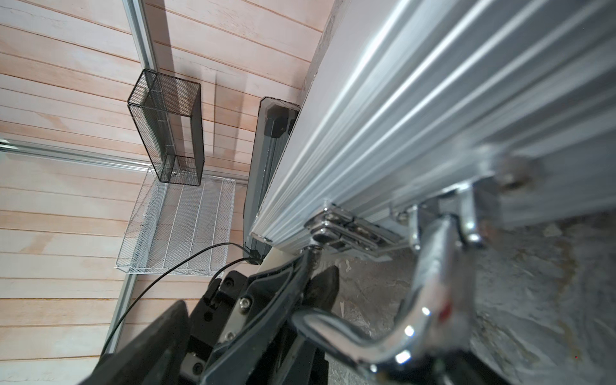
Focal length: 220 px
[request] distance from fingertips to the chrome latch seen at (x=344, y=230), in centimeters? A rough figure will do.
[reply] 4
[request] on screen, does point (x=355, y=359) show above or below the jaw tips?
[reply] below
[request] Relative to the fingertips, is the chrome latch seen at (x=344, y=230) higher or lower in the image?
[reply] higher
